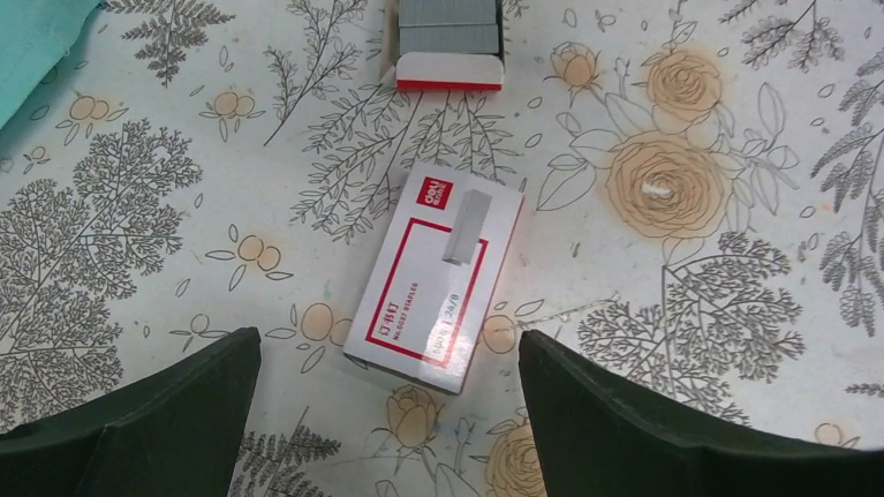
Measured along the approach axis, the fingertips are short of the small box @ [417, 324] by 0.5 cm.
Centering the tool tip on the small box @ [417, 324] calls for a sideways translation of 0.8 cm to the right.
